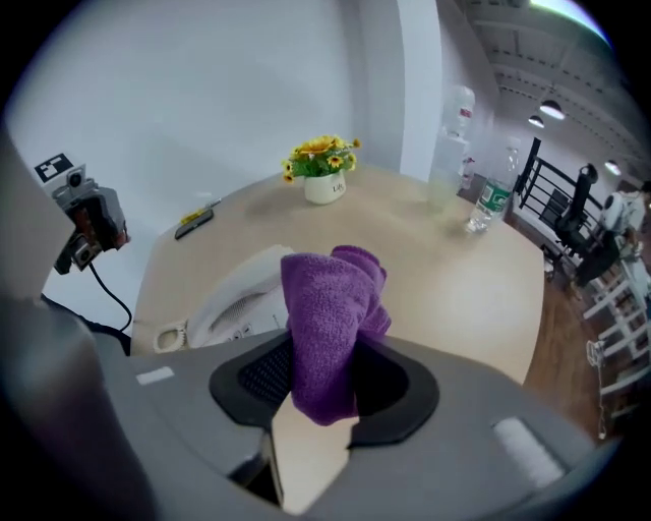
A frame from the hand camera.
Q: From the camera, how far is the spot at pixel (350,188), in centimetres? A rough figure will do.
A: 47 centimetres
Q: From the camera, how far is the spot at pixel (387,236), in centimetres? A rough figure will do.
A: 31 centimetres
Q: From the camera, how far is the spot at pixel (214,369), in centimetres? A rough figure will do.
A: 4 centimetres
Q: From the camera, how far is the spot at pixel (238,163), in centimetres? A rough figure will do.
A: 57 centimetres
